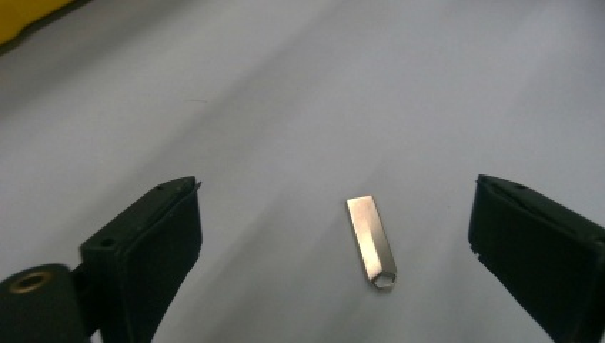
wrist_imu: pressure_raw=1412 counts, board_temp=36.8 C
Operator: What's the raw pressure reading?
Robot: 1412 counts
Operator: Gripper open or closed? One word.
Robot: Open
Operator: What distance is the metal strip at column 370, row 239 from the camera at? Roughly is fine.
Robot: About 13 cm.
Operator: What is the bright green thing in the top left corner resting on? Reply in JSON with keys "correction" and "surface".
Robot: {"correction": "the thing in the top left corner is yellow, not green", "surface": "plain light grey surface"}
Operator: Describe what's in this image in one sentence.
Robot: A small shiny metallic bar with an angled end lies on a plain light grey surface between two black gripper fingers, with a bit of something yellow in the top left corner.
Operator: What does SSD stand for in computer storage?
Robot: Solid-state drive
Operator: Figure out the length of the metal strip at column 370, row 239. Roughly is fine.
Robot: About 4 cm.
